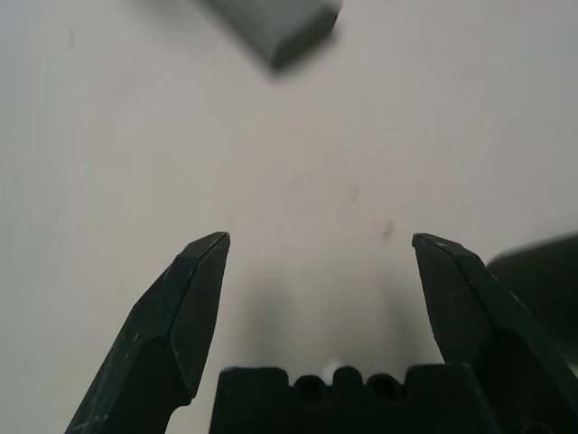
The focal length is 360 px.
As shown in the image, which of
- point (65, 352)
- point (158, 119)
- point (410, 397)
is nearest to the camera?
point (410, 397)

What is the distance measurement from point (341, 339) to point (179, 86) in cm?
16.2

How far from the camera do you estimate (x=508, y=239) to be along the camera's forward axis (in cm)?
20.9

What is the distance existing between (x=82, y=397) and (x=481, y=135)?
26.1 centimetres

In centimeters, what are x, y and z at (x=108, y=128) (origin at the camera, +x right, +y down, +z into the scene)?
(-9.3, -4.6, 18.5)

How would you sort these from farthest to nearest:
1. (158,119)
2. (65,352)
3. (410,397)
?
(158,119)
(65,352)
(410,397)

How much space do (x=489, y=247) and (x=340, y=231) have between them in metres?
0.090

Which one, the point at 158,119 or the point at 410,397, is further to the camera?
the point at 158,119

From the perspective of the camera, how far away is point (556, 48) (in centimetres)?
25.3

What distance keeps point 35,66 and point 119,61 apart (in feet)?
0.138

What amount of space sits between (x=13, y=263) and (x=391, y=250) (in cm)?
18.7

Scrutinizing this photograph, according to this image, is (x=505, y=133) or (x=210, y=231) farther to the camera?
(x=505, y=133)

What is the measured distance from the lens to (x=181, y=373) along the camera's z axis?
82 mm

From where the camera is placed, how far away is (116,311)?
0.165 m

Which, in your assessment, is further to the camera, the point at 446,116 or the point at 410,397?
the point at 446,116

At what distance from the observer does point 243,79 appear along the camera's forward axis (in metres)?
0.206

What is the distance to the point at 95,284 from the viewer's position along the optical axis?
6.54 inches

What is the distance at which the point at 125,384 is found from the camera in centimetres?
6.5

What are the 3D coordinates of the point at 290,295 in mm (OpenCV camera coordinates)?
(3, 40, 181)

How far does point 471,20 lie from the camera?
24.7 centimetres

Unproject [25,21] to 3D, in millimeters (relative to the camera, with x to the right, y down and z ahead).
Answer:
(-141, -106, 191)

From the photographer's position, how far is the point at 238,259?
7.11 inches

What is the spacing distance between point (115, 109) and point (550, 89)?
0.281 meters
